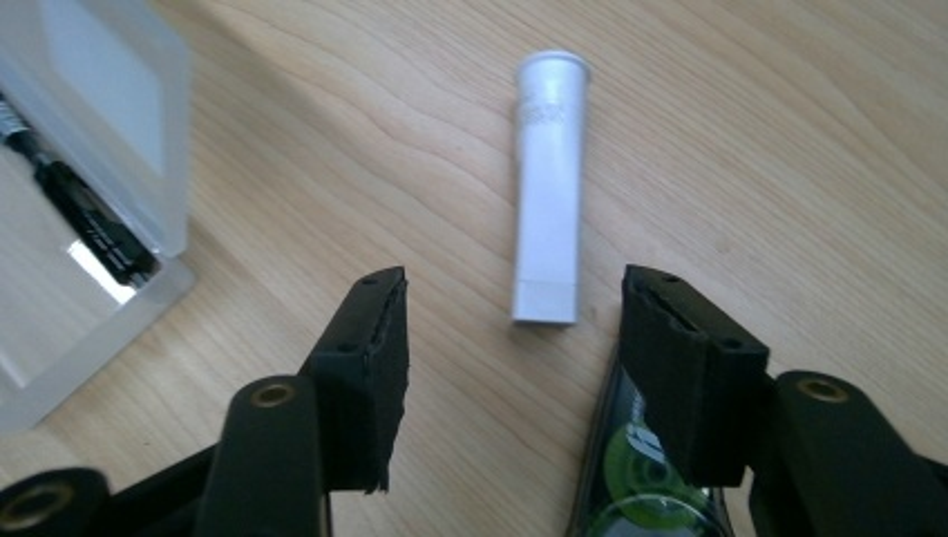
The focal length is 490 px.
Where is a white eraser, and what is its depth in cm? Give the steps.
Position in the image: (555, 72)
Endpoints: (541, 320), (554, 52)
Apparent size = √((554 − 541)² + (320 − 52)²) = 268 px
Physical size ≈ 8.8 cm
Depth = focal length × physical size ÷ apparent size = 490 × 8.8 ÷ 268 = 16.1 cm
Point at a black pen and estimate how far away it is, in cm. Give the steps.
Position in the image: (119, 251)
Endpoints: (54, 205), (82, 180)
Apparent size = √((82 − 54)² + (205 − 180)²) = 38 px
Physical size ≈ 1.2 cm
Depth = focal length × physical size ÷ apparent size = 490 × 1.2 ÷ 38 = 15.5 cm
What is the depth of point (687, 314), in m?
0.078
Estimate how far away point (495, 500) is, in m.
0.150
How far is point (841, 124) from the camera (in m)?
0.183
